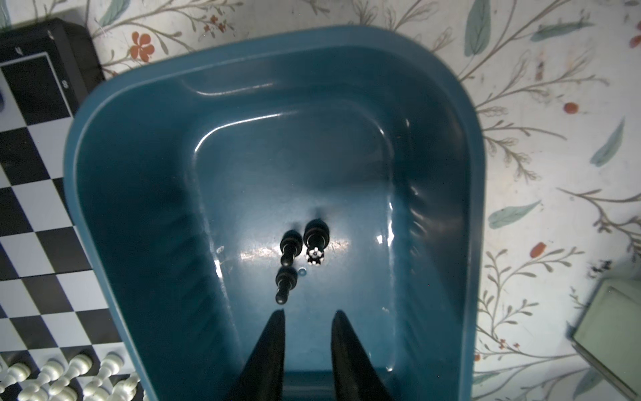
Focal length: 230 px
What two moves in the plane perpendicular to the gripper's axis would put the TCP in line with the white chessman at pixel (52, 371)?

Left: 21.6 cm; down: 12.3 cm.

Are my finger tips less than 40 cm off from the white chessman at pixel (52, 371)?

Yes.

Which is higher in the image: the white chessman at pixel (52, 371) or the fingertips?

The fingertips.

